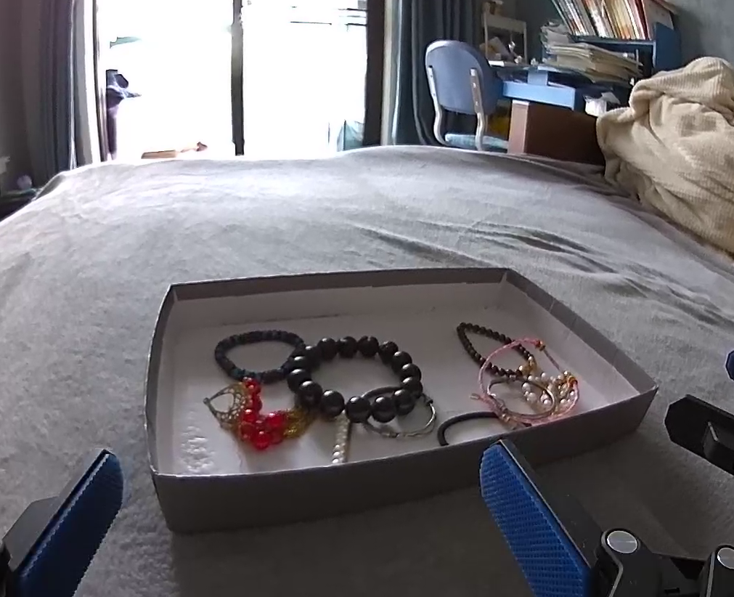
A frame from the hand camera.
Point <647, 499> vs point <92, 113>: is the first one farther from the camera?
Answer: no
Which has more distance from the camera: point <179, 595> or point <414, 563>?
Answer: point <414, 563>
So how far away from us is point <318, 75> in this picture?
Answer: 2.47m
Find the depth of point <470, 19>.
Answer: 2.10m
